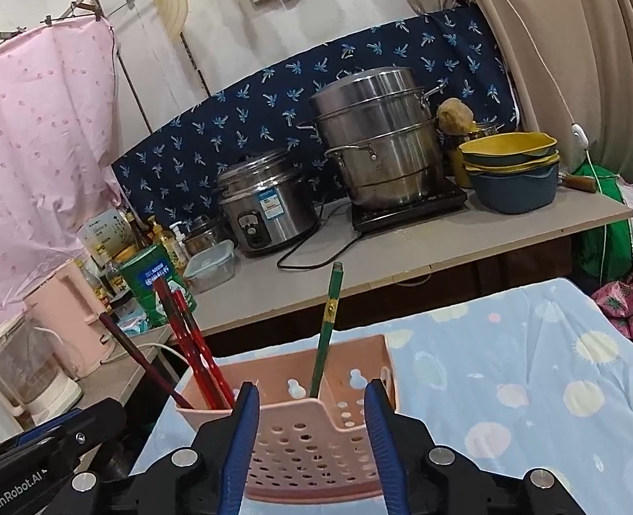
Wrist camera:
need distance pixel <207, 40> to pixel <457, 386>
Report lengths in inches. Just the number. 52.2
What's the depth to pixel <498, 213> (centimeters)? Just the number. 69.4
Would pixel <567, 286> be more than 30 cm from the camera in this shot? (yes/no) yes
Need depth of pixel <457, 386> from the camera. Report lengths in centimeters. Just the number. 35.6
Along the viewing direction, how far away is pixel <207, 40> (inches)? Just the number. 41.8
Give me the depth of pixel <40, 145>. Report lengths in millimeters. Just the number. 828
